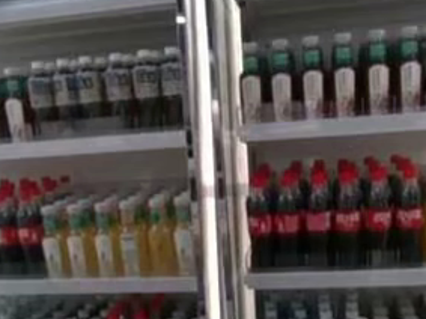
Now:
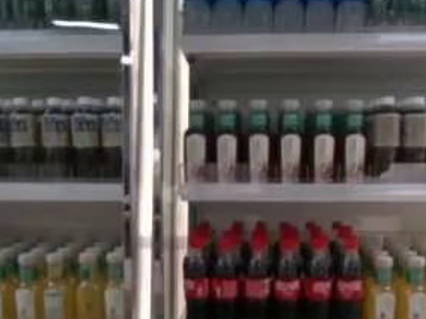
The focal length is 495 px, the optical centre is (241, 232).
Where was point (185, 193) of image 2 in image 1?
[244, 135]
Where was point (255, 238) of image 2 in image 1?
[313, 175]
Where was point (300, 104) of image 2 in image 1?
[352, 36]
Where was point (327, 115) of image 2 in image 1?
[380, 44]
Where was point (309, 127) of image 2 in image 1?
[363, 59]
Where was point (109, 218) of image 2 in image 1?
[174, 165]
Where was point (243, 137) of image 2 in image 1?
[297, 75]
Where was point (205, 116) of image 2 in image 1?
[258, 58]
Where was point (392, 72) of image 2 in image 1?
out of view
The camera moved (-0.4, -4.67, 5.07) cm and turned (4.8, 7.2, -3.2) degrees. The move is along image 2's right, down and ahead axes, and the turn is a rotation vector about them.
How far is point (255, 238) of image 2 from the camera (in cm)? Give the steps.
Same point in image 1: (313, 175)
Lens distortion: small
Corrected for the turn = (313, 175) rotated by (-4.8, -7.2, 3.2) degrees = (252, 219)
Shift in y = 219 - 238 = -19 px
Pixels from centre = 219 - 232 = -13 px
Depth = (focal length × move down - pixels from centre × move ahead) / shift = (495 × (-4.67) - (-13) × 5.07) / (-19) = (-2311.65 - (-65.91)) / (-19) = -2245.74 / (-19) = 118.2 cm
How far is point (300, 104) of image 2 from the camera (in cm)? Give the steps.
Same point in image 1: (352, 36)
Lens distortion: small
Corrected for the turn = (352, 36) rotated by (-4.8, -7.2, 3.2) degrees = (295, 90)
Shift in y = 90 - 104 = -14 px
Pixels from centre = 90 - 232 = -142 px
Depth = (focal length × move down - pixels from centre × move ahead) / shift = (495 × (-4.67) - (-142) × 5.07) / (-14) = (-2311.65 - (-719.94)) / (-14) = -1591.71 / (-14) = 113.7 cm
